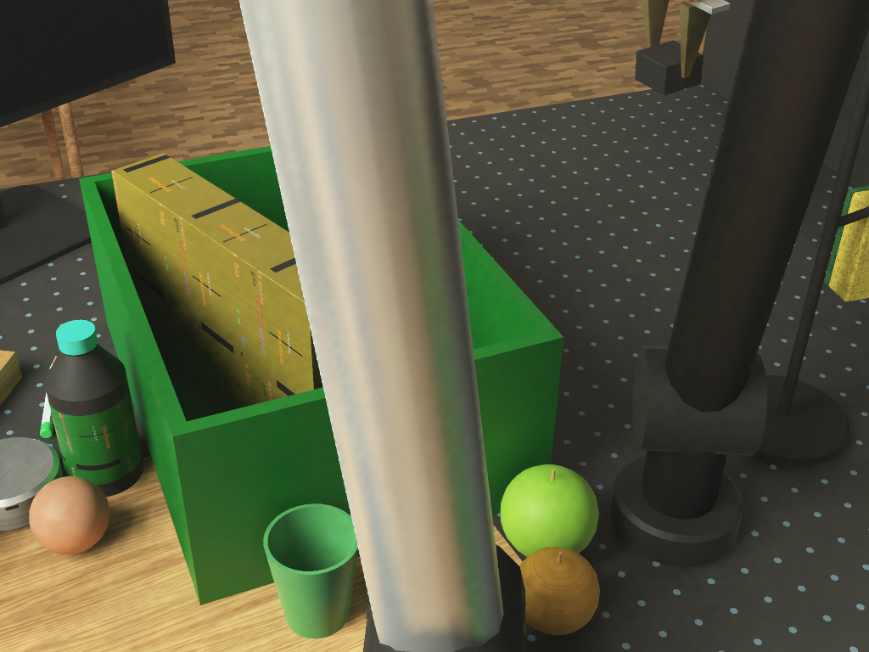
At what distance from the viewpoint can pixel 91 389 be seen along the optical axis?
87.2 cm

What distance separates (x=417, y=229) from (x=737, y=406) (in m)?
0.409

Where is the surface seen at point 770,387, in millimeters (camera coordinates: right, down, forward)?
(321, 59, 1047)

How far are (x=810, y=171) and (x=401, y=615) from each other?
0.347 meters

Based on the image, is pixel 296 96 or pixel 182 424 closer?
pixel 296 96

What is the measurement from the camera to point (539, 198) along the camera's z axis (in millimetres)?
1375

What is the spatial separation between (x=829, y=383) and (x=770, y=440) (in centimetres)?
13.4

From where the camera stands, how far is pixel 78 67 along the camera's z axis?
126.2cm

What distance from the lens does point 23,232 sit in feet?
4.165

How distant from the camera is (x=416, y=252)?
0.484 metres

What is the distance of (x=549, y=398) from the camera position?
2.855ft

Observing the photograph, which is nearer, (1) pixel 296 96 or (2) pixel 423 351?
(1) pixel 296 96

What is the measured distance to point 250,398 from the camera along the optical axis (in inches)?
37.94

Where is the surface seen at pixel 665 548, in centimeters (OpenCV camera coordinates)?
(18.2, 17.6, 86.6)

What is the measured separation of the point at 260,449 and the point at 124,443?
19.4 cm

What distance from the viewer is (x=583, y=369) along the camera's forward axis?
3.570 ft

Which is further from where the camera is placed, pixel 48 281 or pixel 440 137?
pixel 48 281
